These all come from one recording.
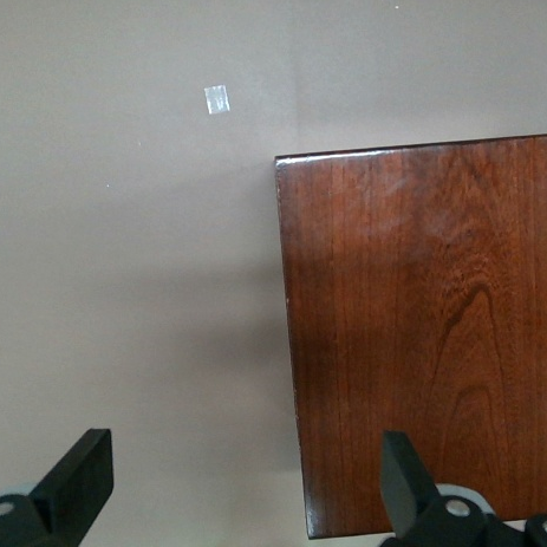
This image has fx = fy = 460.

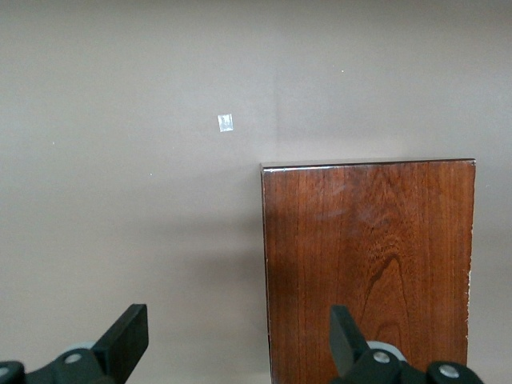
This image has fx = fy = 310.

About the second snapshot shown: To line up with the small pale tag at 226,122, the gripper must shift left.
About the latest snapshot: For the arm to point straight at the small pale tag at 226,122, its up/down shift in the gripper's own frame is 16 centimetres up.
